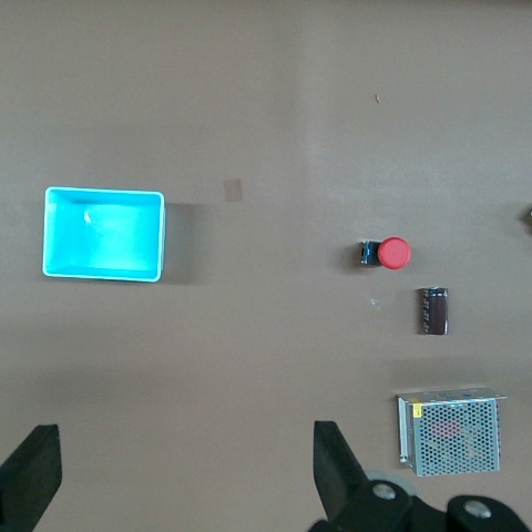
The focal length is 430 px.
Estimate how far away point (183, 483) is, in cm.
59.9
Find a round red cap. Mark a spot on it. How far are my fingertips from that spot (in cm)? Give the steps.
Where the fingertips would meet: at (189, 433), depth ~ 16.4 cm
Round red cap: at (394, 252), depth ~ 50.7 cm
Forward = object depth - fingertip depth = 50.7 - 16.4 = 34.3 cm
Right of the fingertips ~ 22.1 cm
Down from the fingertips ~ -8.4 cm
Distance = sqrt(forward**2 + right**2 + down**2) = sqrt(34.3**2 + 22.1**2 + (-8.4)**2) = 41.7 cm
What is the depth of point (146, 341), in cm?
59.3
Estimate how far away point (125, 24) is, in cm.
57.4
